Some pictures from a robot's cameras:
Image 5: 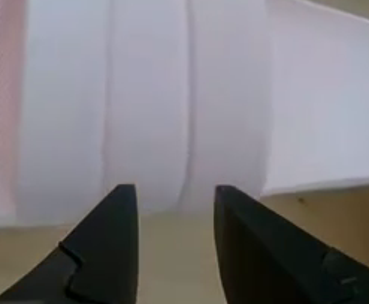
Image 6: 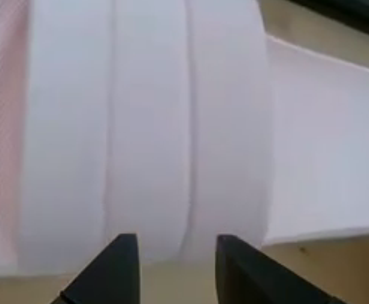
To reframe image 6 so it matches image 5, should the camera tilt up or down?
Down
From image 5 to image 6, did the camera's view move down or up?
Up
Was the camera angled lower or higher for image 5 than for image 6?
Lower
